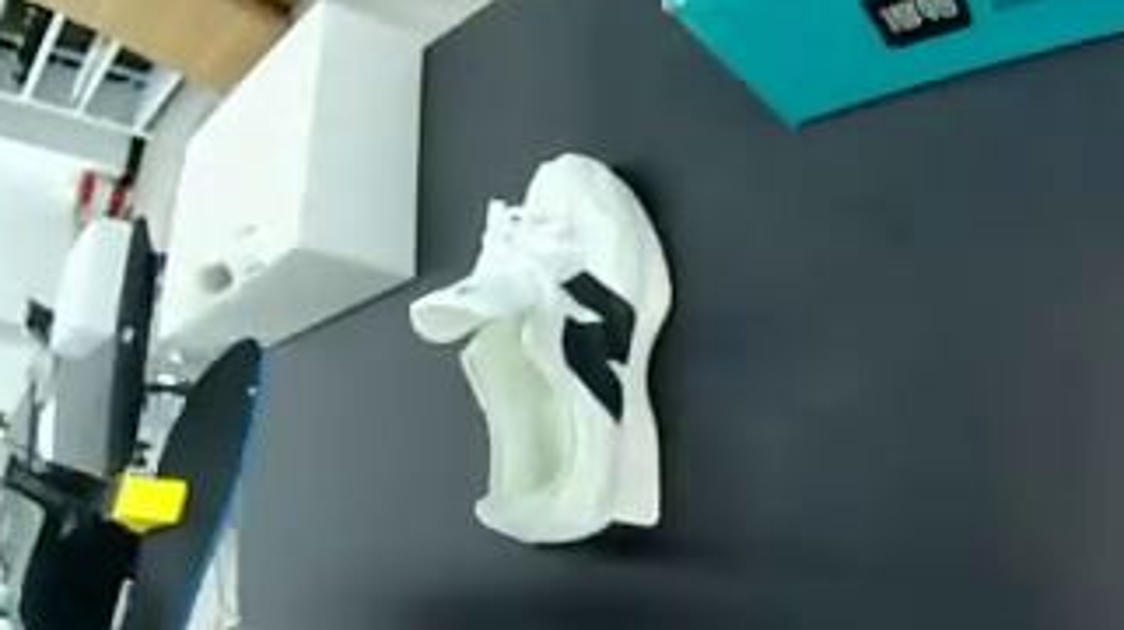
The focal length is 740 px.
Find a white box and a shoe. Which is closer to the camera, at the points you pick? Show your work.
White box: at (299, 180), depth ≈ 64.9 cm
Shoe: at (558, 313), depth ≈ 47.8 cm
Comparison: 47.8 < 64.9
Answer: shoe
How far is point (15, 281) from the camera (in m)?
4.196
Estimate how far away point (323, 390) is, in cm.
83.7
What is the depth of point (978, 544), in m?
0.352
